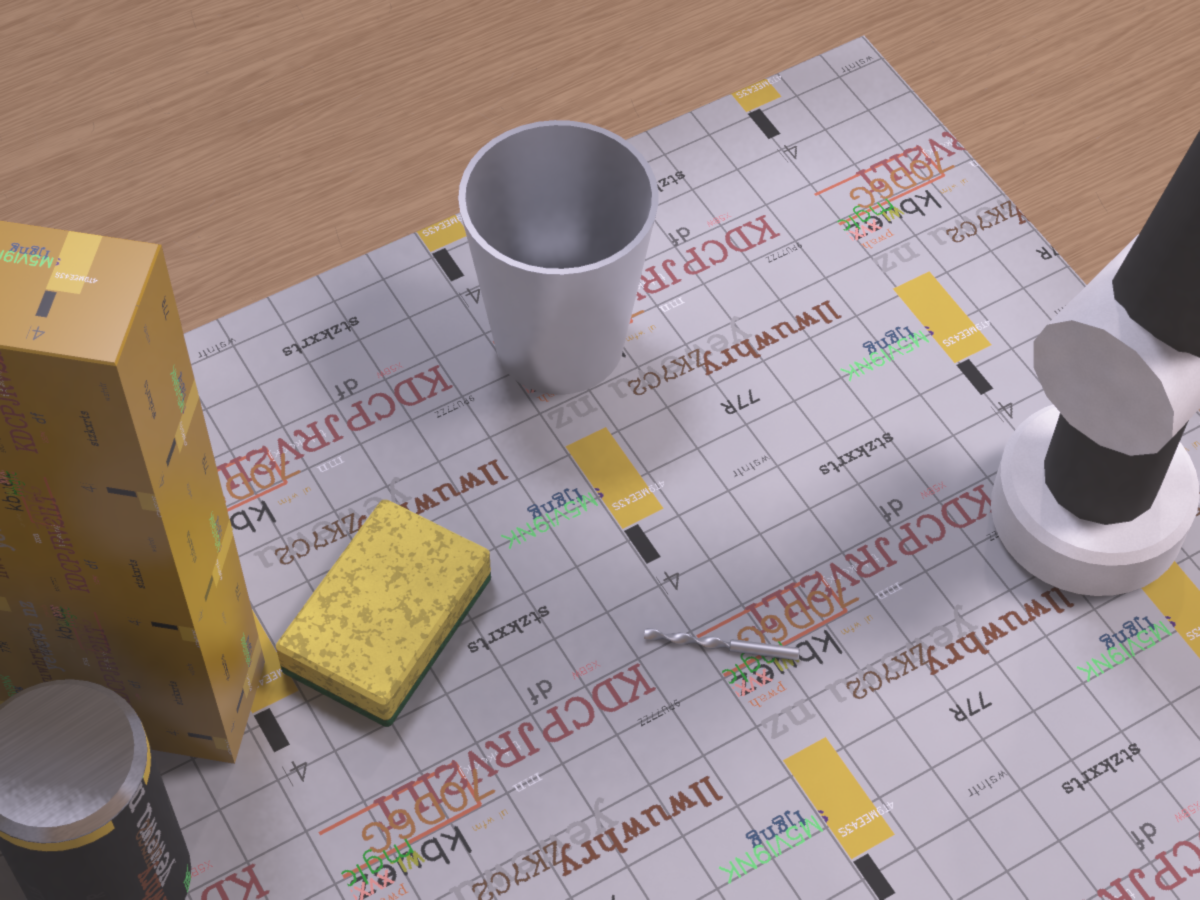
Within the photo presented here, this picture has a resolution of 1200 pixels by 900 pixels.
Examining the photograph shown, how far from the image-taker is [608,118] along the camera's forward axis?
6.631 feet

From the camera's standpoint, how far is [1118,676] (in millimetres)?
964

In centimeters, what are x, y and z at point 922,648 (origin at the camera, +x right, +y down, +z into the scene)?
(14.4, 8.8, 97.0)

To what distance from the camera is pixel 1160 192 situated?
1979 millimetres

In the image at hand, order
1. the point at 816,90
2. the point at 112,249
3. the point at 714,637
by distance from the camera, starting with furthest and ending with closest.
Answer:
the point at 816,90 → the point at 714,637 → the point at 112,249

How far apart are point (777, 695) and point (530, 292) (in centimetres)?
20.8

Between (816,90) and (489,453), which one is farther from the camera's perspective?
(816,90)

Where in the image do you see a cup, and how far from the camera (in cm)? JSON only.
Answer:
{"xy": [558, 223], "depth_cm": 103.9}

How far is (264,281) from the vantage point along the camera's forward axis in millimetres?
1912

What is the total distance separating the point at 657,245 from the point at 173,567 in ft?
1.25

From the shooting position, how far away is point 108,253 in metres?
0.71

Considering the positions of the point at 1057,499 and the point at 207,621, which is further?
the point at 1057,499

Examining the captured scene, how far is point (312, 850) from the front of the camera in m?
0.91

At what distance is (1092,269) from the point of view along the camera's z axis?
192.9 cm

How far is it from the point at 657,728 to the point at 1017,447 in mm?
209

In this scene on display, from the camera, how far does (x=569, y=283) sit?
3.125 feet

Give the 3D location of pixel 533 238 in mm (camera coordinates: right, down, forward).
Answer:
(-32, -101, 1043)

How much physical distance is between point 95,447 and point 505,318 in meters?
0.30
